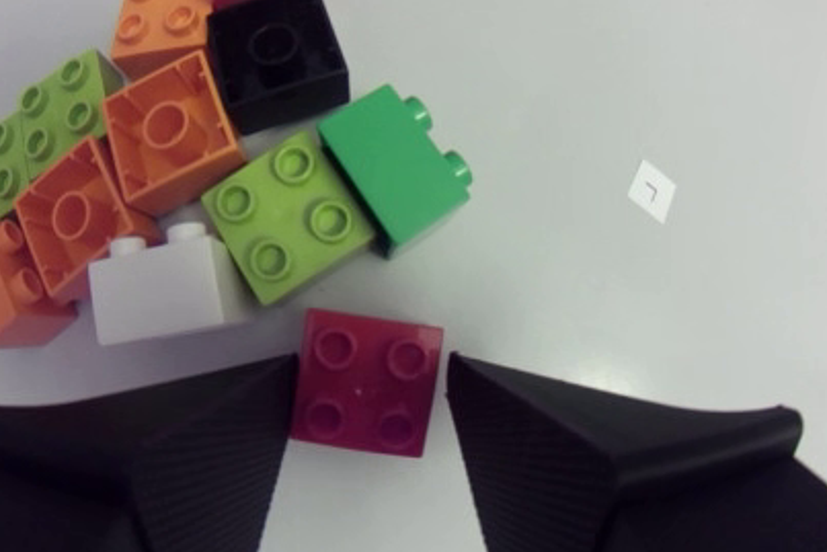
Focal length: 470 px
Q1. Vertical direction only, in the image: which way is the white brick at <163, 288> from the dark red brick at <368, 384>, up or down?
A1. up

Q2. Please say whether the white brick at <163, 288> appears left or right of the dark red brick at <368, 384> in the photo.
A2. left

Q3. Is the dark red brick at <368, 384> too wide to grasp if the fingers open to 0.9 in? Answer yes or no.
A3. yes

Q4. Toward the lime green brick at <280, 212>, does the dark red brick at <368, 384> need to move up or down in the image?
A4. up

